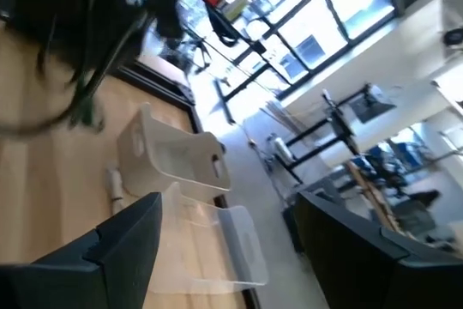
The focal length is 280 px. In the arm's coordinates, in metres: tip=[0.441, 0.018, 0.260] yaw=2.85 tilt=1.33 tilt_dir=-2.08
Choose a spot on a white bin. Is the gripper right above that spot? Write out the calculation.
White bin: pixel (210, 260)
Spot straight below the gripper: below the picture
Error right in the picture ≈ 0.245 m
Error up in the picture ≈ 0.189 m
Picture right, in the arm's axes = (cos(yaw), sin(yaw)) = (cos(2.85), sin(2.85)) = (-0.958, 0.287)
Picture up, in the arm's axes = (-sin(yaw), cos(yaw)) = (-0.287, -0.958)
Move = error right × picture right + error up × picture up = 0.245 × (-0.958, 0.287) + 0.189 × (-0.287, -0.958) = (-0.289, -0.111) m
Target = tip + move = (0.441, 0.018) + (-0.289, -0.111) = (0.152, -0.093) m
Distance to move = √((-0.289)² + (-0.111)²) = 0.310 m
Lined up (within 0.02 m)? 0.310 ≥ 0.02, so no
